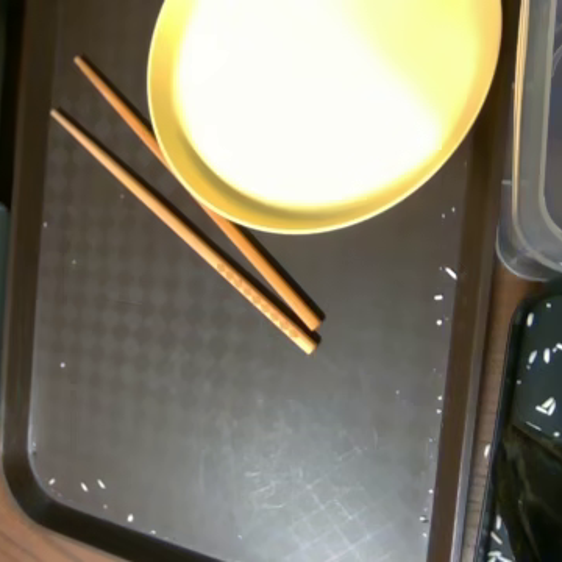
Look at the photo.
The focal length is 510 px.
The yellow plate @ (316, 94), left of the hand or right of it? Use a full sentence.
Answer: From the hand's current position, the yellow plate is to the right.
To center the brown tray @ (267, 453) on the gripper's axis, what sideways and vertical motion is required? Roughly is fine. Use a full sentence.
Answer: It's 2 cm right and 14 cm down in the gripper's frame.
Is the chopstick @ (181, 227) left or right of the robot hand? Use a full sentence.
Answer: To bring the tool in line with the chopstick @ (181, 227), nudge it left.
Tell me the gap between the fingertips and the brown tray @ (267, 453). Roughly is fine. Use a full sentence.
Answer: The gap from the gripper tips to the brown tray is around 21 cm.
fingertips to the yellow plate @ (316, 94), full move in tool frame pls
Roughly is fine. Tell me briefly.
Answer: It's 4 cm right, 5 cm up and 22 cm forward.
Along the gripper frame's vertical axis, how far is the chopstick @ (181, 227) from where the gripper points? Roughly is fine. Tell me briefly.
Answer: Go 3 cm down.
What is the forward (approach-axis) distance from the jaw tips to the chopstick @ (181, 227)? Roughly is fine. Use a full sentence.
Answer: Projected onto the approach axis, the distance from the fingertips to the chopstick @ (181, 227) comes to 22 cm.
